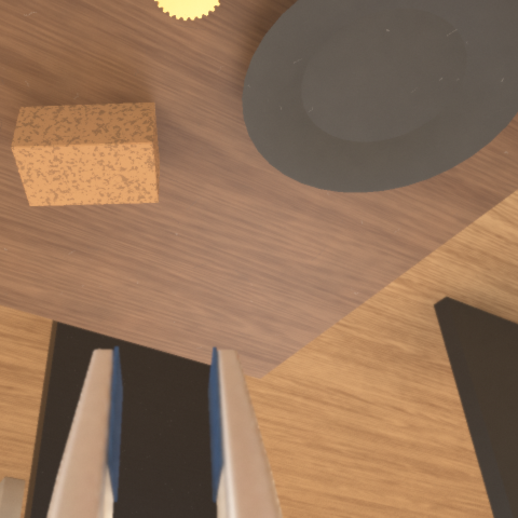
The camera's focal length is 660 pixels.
Tell me the sideways offset of the plate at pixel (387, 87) relative to the end effector.

Right: 14.8 cm

How far across, left or right, is the box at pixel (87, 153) from the jaws?

Left: 5.3 cm

I need to line up with the spot at pixel (425, 187). How far sideways?

Right: 20.3 cm

Does the spot at pixel (147, 76) appear on the left or right relative to the tool tip?

Left

How much approach distance remains between the fingertips and the box?

27.0 cm

